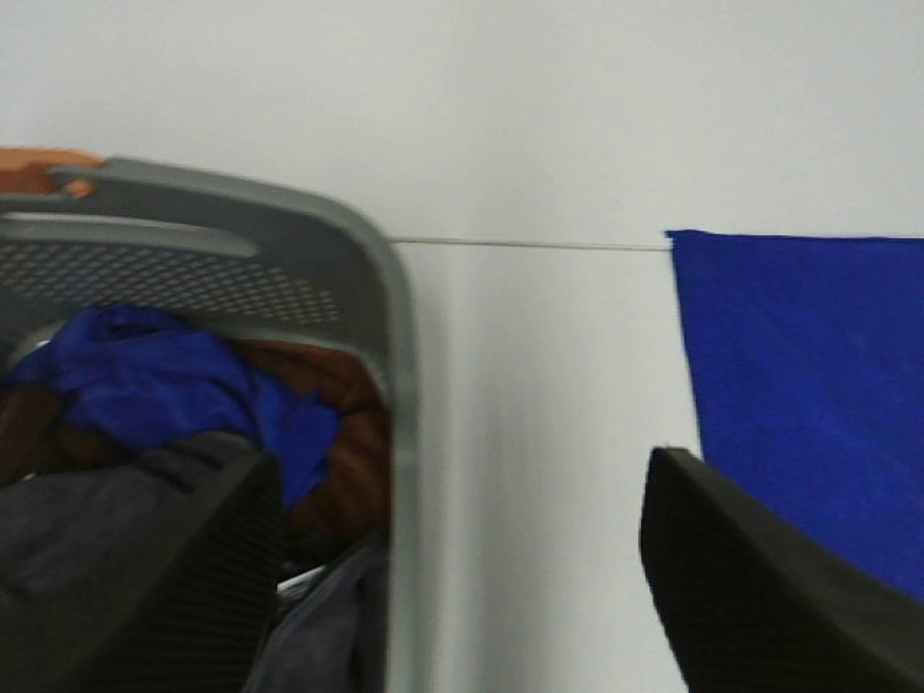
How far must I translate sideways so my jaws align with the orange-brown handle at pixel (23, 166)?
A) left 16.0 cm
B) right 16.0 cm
A) left 16.0 cm
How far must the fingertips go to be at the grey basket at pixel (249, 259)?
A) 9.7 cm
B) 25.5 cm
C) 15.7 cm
B) 25.5 cm
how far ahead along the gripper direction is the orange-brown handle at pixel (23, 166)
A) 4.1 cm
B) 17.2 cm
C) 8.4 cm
B) 17.2 cm
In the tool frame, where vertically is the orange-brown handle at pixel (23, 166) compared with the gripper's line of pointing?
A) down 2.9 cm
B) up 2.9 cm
B) up 2.9 cm
